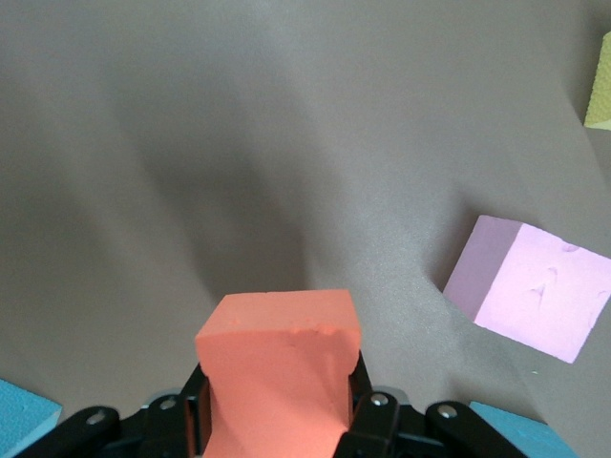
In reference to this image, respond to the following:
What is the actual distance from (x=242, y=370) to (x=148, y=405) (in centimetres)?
3.2

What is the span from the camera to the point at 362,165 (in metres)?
0.255

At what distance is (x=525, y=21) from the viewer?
0.790 feet

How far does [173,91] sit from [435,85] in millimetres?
181

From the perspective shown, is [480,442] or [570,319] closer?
[480,442]

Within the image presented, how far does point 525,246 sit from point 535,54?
13.6 cm

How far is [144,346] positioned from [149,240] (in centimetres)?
8.0

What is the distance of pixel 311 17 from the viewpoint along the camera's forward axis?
9.75 inches

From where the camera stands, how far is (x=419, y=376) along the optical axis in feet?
0.873

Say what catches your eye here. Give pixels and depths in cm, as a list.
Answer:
- orange block [276,372]: 13.5 cm

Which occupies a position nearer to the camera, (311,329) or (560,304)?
(311,329)

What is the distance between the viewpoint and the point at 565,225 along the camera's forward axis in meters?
0.252

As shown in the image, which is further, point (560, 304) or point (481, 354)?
point (481, 354)

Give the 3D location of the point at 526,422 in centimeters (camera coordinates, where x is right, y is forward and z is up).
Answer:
(15.5, 26.0, -13.6)

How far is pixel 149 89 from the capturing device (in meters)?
0.258

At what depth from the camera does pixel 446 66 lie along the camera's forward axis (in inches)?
9.69

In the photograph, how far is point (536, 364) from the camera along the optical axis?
261 millimetres

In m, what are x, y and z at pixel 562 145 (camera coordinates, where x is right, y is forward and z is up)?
(0.172, 0.247, 0.057)
